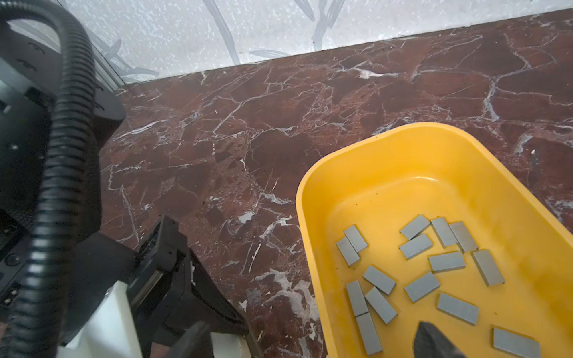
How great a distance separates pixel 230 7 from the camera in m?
0.58

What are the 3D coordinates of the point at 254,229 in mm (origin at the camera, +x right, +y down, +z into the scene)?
(-36, 56, 327)

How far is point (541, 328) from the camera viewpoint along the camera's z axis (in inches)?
6.94

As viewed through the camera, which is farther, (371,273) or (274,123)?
(274,123)

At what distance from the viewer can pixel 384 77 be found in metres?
0.42

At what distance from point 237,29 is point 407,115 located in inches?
17.10

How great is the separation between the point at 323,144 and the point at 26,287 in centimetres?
33.5

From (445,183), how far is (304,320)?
0.19 m

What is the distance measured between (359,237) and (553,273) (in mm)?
144

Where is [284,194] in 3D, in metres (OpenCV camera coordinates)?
(-0.001, 0.019, 0.344)

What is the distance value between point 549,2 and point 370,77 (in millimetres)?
320

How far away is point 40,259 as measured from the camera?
6.7 centimetres

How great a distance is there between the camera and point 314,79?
48.2cm

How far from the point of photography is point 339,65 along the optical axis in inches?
18.99

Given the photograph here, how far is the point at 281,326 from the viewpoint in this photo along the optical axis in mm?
248

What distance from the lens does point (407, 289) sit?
21.9cm

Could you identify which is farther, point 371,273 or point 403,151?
point 403,151

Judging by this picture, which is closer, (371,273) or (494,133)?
(371,273)

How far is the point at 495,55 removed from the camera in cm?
36.7

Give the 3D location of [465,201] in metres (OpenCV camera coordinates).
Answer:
(0.173, 0.020, 0.246)

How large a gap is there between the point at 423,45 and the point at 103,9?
27.72 inches

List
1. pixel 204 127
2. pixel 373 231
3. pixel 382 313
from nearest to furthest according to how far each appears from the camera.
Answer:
pixel 382 313
pixel 373 231
pixel 204 127

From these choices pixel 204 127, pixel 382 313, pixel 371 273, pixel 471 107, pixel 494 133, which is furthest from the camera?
pixel 204 127
